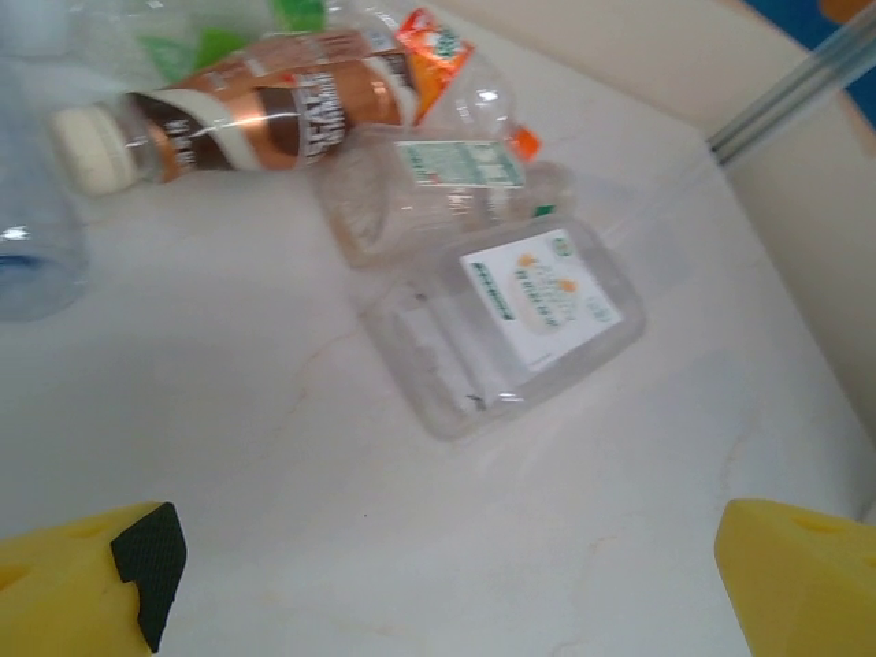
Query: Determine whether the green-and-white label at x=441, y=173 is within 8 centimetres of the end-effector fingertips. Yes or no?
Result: No
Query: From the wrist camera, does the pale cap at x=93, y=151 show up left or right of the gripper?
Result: Left
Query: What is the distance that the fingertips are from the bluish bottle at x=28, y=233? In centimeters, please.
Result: 14.8 centimetres
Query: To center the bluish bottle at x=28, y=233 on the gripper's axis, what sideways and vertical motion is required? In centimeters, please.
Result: 12.1 centimetres left / 3.0 centimetres up
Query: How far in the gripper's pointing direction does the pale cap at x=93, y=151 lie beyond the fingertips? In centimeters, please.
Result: 13.7 centimetres
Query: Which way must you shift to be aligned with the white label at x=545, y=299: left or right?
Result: Right
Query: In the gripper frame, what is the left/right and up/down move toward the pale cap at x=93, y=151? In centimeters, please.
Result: 13.1 centimetres left / 4.5 centimetres up
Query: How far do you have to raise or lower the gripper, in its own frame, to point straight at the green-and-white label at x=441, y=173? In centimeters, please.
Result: 2.8 centimetres up
